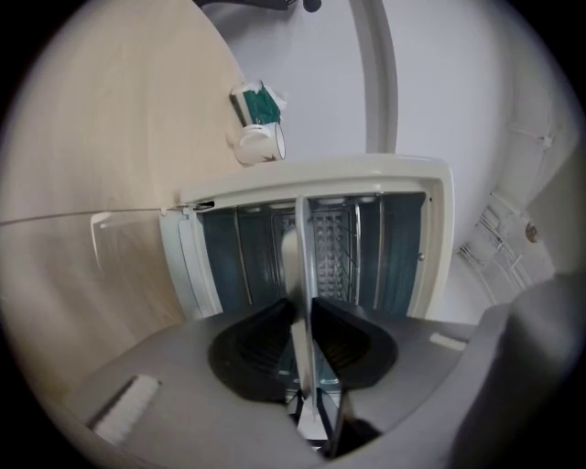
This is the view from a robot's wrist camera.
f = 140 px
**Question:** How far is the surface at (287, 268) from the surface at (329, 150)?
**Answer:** 1022 mm.

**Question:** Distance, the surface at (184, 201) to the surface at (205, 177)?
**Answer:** 80 mm.

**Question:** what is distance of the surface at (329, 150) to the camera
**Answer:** 873 mm.

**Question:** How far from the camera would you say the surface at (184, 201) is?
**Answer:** 108 mm.

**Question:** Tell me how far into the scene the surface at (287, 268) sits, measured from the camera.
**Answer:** 96 mm.

